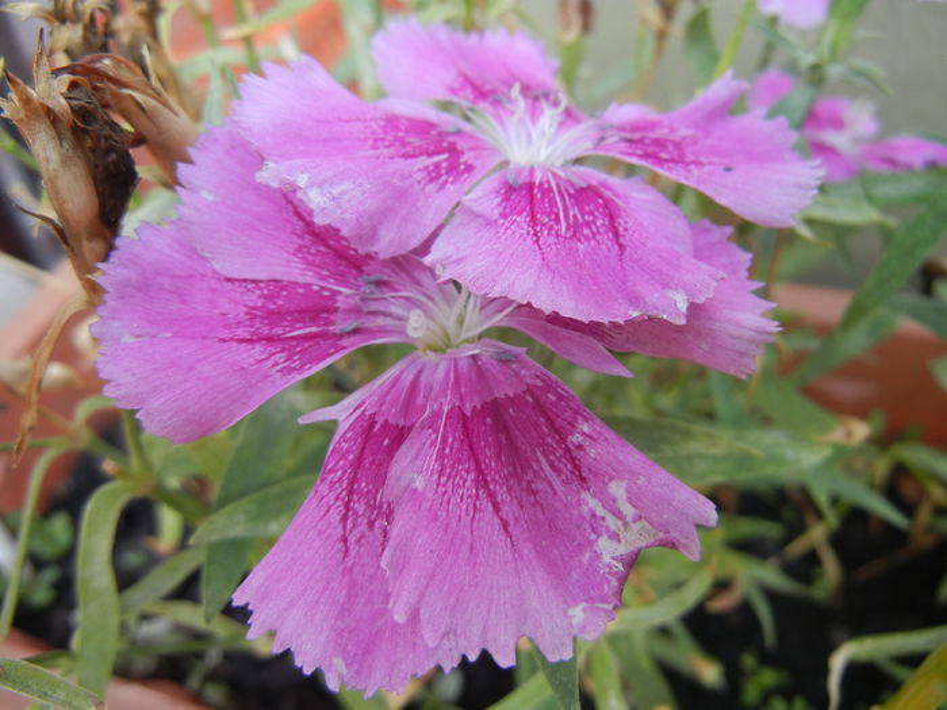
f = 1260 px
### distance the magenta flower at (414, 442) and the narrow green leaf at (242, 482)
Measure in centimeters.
1.8

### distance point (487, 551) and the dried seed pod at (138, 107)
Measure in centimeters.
3.3

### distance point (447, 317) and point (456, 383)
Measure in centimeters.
0.7

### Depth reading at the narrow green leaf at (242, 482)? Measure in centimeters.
8.1

